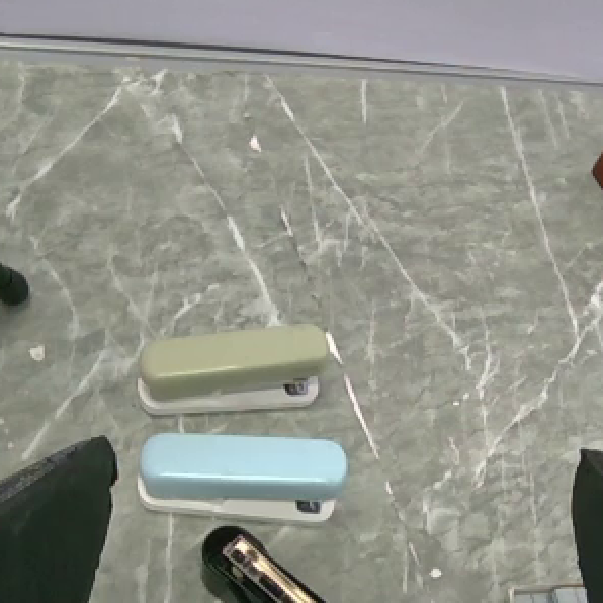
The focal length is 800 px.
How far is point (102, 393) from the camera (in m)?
0.448
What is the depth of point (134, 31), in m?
0.655
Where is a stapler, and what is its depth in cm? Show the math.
Location: (237, 476)
Endpoints: (140, 473), (342, 481)
Apparent size = sqrt((342 - 140)^2 + (481 - 473)^2) = 202 px
True size ≈ 10.1 cm
Distance from the camera = focal length * true size / apparent size = 800 * 10.1 / 202 = 40.0 cm
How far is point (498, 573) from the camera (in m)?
0.458
